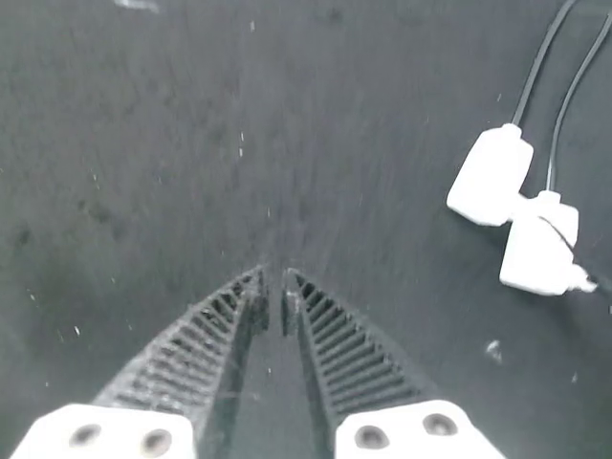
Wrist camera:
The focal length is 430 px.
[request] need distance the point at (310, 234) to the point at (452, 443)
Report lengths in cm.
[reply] 19.8 cm
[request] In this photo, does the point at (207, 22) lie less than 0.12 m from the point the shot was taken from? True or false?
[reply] false
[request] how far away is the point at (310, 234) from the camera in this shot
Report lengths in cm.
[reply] 26.9 cm
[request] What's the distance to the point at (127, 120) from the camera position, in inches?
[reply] 11.2 in
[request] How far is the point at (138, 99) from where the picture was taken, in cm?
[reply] 28.7 cm
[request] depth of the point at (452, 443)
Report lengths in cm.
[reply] 7.4 cm
